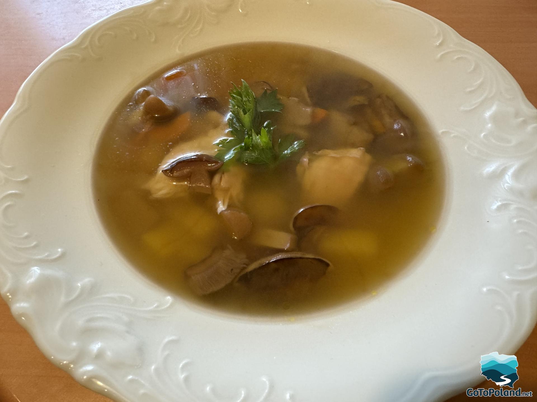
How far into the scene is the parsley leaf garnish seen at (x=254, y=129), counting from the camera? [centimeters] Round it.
I'd estimate 24 centimeters.

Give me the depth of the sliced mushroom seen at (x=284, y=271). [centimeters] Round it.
The depth is 19 centimeters.

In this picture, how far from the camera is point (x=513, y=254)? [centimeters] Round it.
The camera is 19 centimeters from point (x=513, y=254).

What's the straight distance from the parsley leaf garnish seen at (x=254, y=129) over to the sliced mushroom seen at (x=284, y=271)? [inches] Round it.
About 3 inches apart.

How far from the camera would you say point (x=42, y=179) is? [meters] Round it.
About 0.20 meters from the camera.

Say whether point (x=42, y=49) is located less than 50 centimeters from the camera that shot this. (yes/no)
yes

